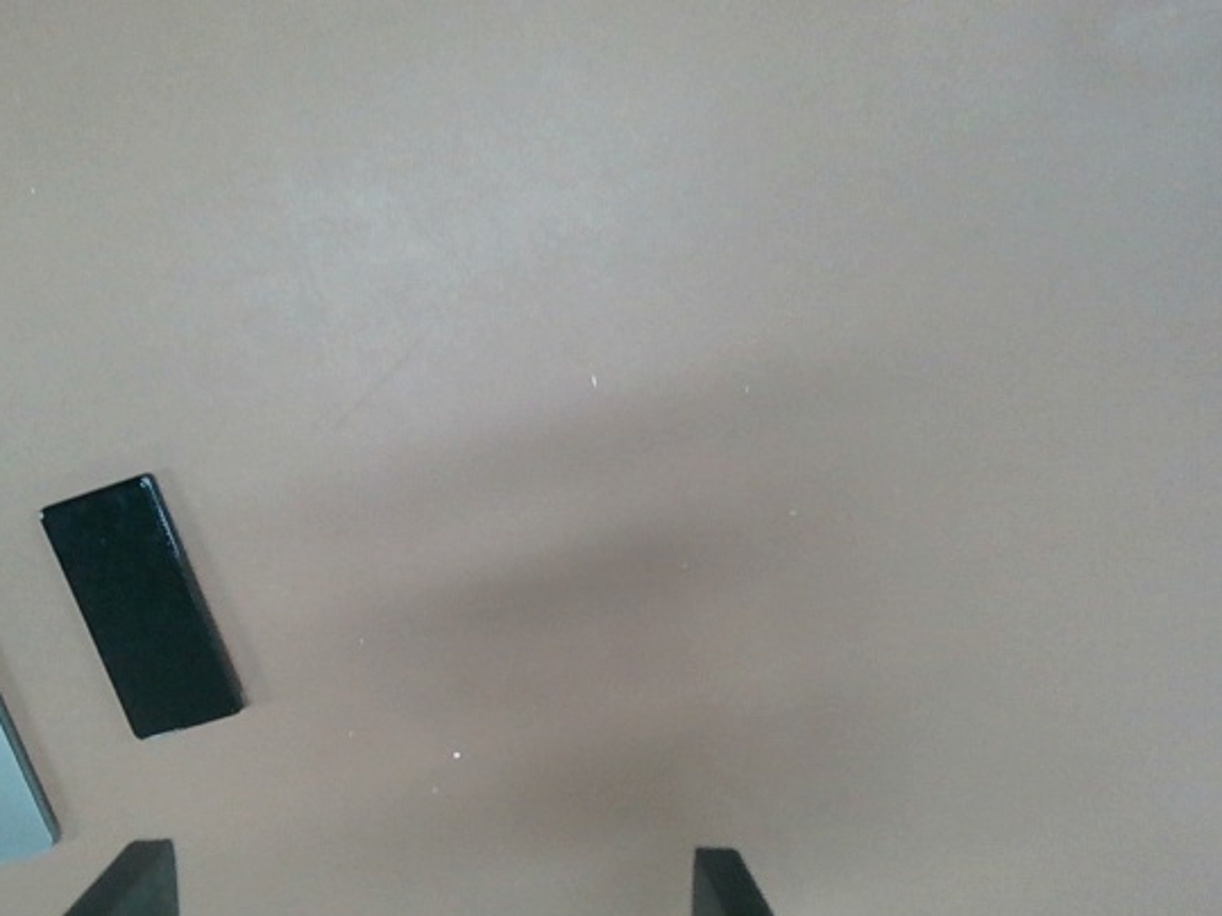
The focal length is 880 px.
I'd like the real length of the phone at [121, 554], please. Use cm. Leave out the unit.
=> 15.6
How far off is the phone at [121, 554] from whoever took this picture in cm? Leave out the unit.
=> 52.8
